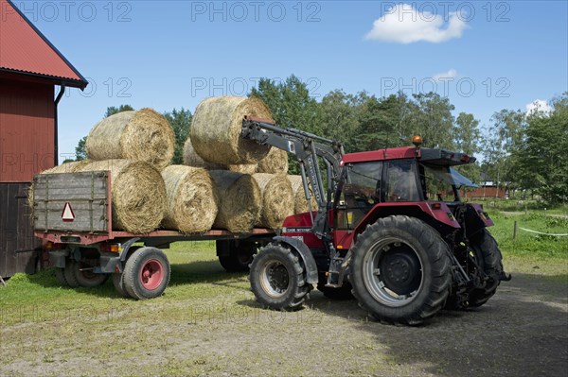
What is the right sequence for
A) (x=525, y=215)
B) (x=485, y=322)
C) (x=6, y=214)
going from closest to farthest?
1. (x=485, y=322)
2. (x=6, y=214)
3. (x=525, y=215)

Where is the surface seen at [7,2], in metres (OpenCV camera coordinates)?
(-7.12, -4.79, 14.34)

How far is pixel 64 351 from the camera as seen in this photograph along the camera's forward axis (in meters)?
6.00

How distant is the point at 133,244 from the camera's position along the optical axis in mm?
9336

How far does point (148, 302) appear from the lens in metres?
9.08

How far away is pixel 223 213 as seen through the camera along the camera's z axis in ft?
35.4

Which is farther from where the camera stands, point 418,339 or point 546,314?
point 546,314

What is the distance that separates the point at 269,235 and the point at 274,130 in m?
3.09

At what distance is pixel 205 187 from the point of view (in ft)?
33.9

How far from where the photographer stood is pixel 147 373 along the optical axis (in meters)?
5.14

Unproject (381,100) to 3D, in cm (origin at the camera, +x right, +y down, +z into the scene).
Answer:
(946, -859, 5441)

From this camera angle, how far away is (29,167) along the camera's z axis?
12758mm

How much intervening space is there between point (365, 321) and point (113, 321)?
11.3 feet

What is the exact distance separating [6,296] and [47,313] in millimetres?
2265

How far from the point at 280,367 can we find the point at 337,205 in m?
3.50

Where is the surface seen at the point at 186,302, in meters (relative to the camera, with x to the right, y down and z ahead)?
(-1.60, 1.87, 9.10)

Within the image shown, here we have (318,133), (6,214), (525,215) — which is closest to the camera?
(6,214)

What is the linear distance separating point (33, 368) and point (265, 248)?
3.90 meters

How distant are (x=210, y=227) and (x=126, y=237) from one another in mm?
1702

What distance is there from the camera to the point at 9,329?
7281 mm

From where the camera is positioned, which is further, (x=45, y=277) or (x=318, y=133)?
(x=318, y=133)

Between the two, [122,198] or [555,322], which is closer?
[555,322]

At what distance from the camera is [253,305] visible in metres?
8.76
